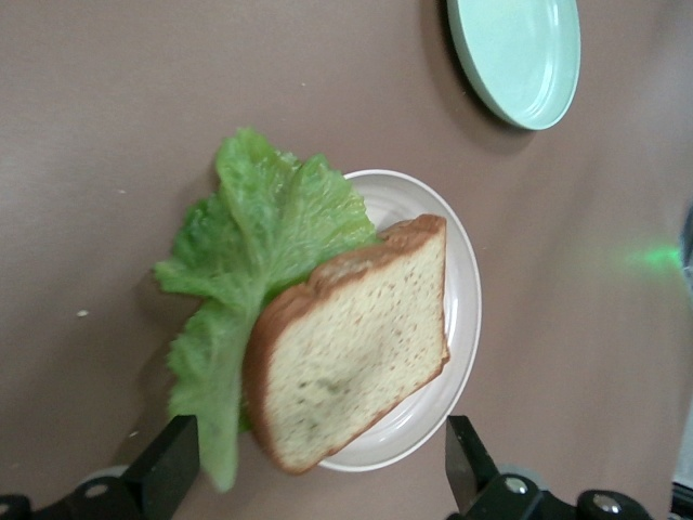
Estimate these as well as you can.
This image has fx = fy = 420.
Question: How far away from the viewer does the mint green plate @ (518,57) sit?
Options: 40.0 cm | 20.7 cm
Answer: 40.0 cm

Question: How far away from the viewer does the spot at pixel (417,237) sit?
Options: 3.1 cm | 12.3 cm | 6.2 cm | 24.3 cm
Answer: 24.3 cm

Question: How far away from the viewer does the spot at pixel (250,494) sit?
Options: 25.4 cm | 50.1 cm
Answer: 25.4 cm

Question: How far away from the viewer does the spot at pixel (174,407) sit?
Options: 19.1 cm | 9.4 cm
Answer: 19.1 cm

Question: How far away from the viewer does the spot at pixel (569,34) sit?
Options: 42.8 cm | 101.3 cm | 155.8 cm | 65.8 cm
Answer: 42.8 cm

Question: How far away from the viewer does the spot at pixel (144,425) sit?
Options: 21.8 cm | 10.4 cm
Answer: 21.8 cm

